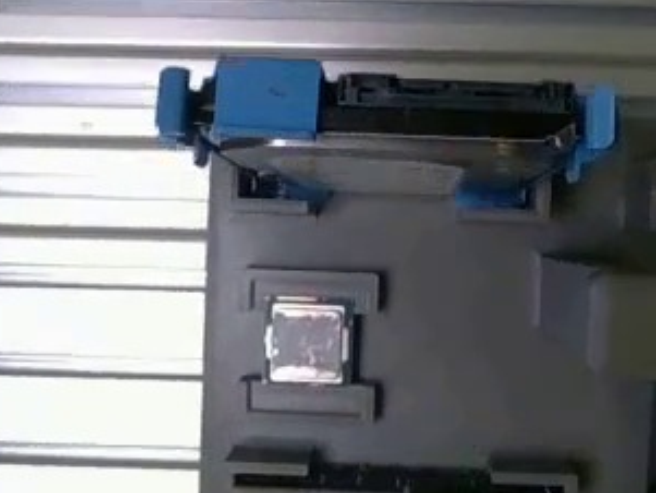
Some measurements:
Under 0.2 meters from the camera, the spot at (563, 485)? No
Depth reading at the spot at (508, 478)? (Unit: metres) 0.346
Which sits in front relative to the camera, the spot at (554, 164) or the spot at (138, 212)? spot at (554, 164)
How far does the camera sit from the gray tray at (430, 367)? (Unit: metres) 0.365
